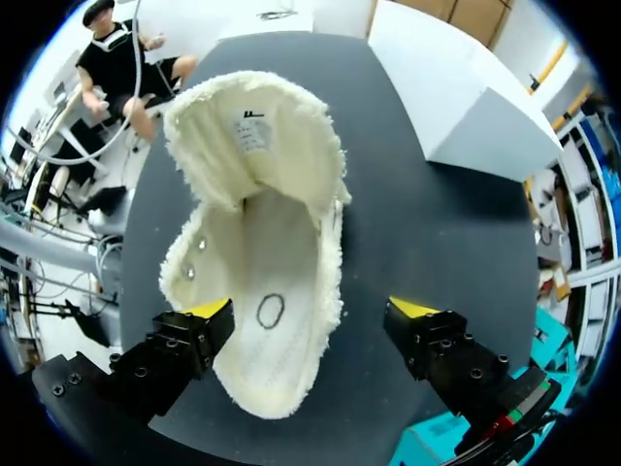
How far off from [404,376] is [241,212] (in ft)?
0.786

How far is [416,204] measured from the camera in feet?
0.694

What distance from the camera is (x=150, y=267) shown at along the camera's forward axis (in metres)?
0.179

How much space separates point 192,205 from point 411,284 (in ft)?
0.818

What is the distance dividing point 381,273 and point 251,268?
0.124 metres

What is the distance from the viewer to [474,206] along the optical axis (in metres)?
0.217

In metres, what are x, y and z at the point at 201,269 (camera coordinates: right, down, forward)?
(-0.066, 0.024, 0.111)

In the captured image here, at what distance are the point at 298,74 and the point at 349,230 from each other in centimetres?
27.2

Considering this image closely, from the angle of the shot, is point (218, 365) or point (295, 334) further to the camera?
point (295, 334)

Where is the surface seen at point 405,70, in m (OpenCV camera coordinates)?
(0.149, -0.249, 0.225)

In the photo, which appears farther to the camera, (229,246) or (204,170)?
(229,246)

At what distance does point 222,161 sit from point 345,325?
169 millimetres

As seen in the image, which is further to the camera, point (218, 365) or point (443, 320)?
point (218, 365)

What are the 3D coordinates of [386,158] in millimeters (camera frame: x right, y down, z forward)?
(93, -85, 226)

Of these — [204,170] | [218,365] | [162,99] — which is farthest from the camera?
[162,99]

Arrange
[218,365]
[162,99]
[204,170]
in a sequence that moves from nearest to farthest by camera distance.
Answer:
1. [204,170]
2. [218,365]
3. [162,99]

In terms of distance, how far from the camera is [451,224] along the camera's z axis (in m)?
0.208

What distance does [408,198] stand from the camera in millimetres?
213

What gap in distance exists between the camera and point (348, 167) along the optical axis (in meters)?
0.219

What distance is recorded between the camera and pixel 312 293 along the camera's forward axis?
0.174 metres

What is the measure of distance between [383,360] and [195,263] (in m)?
0.189

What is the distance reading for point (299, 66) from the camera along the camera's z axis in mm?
277

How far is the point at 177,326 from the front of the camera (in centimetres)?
6.3
